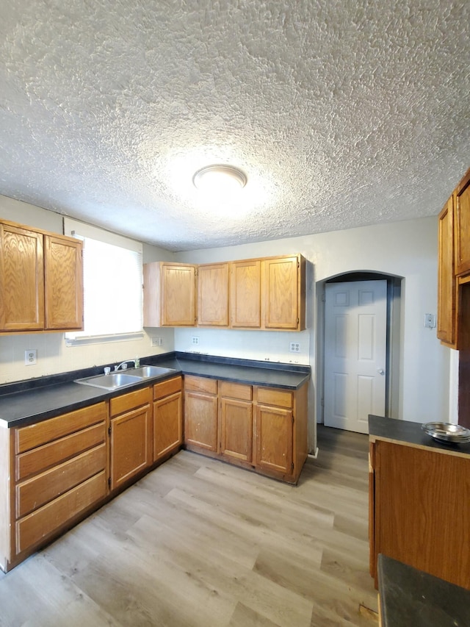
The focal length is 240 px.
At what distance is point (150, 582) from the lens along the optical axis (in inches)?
55.9

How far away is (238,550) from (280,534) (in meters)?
0.33

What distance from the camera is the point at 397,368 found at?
310cm

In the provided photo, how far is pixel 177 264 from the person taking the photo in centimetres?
304

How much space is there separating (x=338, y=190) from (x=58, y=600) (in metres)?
3.02

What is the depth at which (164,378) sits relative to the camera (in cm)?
260

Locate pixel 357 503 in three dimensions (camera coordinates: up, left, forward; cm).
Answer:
(-159, -102, 204)

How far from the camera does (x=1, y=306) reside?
1663 millimetres

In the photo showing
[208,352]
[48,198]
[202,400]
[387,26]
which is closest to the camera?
[387,26]

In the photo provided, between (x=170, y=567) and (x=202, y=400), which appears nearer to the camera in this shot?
(x=170, y=567)

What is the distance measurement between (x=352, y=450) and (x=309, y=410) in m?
0.72

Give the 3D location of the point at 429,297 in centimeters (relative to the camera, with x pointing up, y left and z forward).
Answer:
(15, -183, 231)

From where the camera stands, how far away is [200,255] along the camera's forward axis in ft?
11.4

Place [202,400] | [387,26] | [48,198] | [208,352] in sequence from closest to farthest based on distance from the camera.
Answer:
1. [387,26]
2. [48,198]
3. [202,400]
4. [208,352]

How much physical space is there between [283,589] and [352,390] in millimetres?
2408

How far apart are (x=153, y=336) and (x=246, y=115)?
9.01 feet

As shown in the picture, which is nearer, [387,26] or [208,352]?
[387,26]

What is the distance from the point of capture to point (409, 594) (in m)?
0.63

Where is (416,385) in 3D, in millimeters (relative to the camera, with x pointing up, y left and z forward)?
(-686, -1733, 2330)

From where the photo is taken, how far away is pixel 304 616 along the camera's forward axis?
4.16 feet

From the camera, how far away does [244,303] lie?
2783 millimetres

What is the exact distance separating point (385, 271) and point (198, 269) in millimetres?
2086

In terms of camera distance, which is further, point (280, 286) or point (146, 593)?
point (280, 286)
